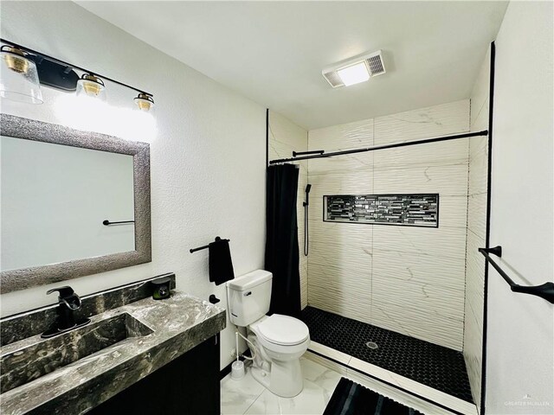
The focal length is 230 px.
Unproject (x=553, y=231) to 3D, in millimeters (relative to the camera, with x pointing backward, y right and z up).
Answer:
(-624, 764, -66)

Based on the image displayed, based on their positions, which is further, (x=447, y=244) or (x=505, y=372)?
(x=447, y=244)

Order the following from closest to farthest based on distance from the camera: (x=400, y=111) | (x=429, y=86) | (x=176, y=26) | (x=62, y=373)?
(x=62, y=373) < (x=176, y=26) < (x=429, y=86) < (x=400, y=111)

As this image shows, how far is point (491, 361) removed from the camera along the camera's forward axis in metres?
1.21

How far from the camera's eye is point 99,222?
123 cm

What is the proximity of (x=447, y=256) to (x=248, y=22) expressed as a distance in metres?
2.49

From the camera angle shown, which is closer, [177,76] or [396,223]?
[177,76]

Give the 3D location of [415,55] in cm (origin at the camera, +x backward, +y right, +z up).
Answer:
(-148, 91, 99)

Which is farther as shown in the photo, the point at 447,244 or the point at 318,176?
the point at 318,176

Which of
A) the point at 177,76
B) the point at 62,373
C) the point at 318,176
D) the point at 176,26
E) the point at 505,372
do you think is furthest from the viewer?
the point at 318,176

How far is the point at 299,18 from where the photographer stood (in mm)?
1195

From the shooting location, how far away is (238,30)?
1279mm

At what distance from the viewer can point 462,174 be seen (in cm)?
208

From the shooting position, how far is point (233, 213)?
1.97 meters

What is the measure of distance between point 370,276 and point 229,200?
1781 mm

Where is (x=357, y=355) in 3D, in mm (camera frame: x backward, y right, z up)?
(-2039, 730, -1340)

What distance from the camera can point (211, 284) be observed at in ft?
5.86

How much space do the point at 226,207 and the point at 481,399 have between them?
209cm

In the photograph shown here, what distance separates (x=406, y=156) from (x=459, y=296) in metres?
1.42

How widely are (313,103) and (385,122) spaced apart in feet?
2.87

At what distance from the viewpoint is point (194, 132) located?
1.65 metres

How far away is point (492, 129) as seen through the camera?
132 cm

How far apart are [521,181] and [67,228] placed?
201cm
